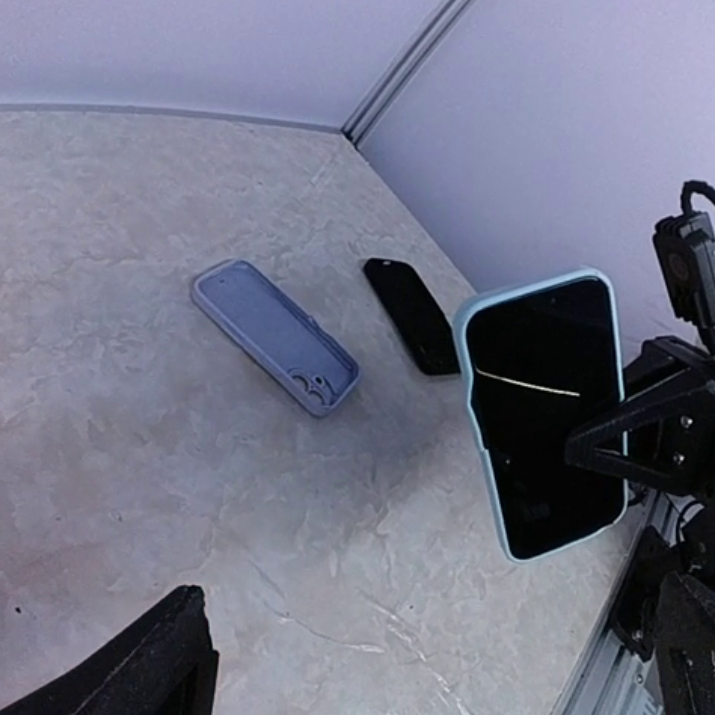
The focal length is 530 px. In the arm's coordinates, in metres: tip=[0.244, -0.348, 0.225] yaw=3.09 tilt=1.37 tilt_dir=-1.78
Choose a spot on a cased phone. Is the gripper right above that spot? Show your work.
Cased phone: pixel (546, 414)
Where the gripper would land: (173, 713)
Gap right in the image ≈ 0.091 m
Gap up in the image ≈ 0.125 m
Image right, in the arm's axes = (cos(yaw), sin(yaw)) = (cos(3.09), sin(3.09)) = (-0.999, 0.052)
Image up, in the arm's axes = (-sin(yaw), cos(yaw)) = (-0.052, -0.999)
Move = gap right · image right + gap up · image up = 0.091 · (-0.999, 0.052) + 0.125 · (-0.052, -0.999) = (-0.097, -0.120) m
Goal = tip + move = (0.244, -0.348) + (-0.097, -0.120) = (0.147, -0.468) m
Distance to move = √((-0.097)² + (-0.120)²) = 0.154 m
Lined up (within 0.02 m)? 0.154 ≥ 0.02, so no
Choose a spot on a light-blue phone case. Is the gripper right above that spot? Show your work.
Light-blue phone case: pixel (469, 386)
Where the gripper would land: (173, 713)
Gap right in the image ≈ 0.051 m
Gap up in the image ≈ 0.125 m
Image right, in the arm's axes = (cos(yaw), sin(yaw)) = (cos(3.09), sin(3.09)) = (-0.999, 0.052)
Image up, in the arm's axes = (-sin(yaw), cos(yaw)) = (-0.052, -0.999)
Move = gap right · image right + gap up · image up = 0.051 · (-0.999, 0.052) + 0.125 · (-0.052, -0.999) = (-0.057, -0.122) m
Goal = tip + move = (0.244, -0.348) + (-0.057, -0.122) = (0.187, -0.470) m
Distance to move = √((-0.057)² + (-0.122)²) = 0.135 m
Lined up (within 0.02 m)? 0.135 ≥ 0.02, so no
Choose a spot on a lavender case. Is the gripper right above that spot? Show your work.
Lavender case: pixel (275, 335)
Where the gripper would land: (173, 713)
Gap right in the image ≈ 0.002 m
Gap up in the image ≈ 0.293 m
Image right, in the arm's axes = (cos(yaw), sin(yaw)) = (cos(3.09), sin(3.09)) = (-0.999, 0.052)
Image up, in the arm's axes = (-sin(yaw), cos(yaw)) = (-0.052, -0.999)
Move = gap right · image right + gap up · image up = 0.002 · (-0.999, 0.052) + 0.293 · (-0.052, -0.999) = (-0.017, -0.293) m
Goal = tip + move = (0.244, -0.348) + (-0.017, -0.293) = (0.227, -0.641) m
Distance to move = √((-0.017)² + (-0.293)²) = 0.293 m
Lined up (within 0.02 m)? 0.293 ≥ 0.02, so no
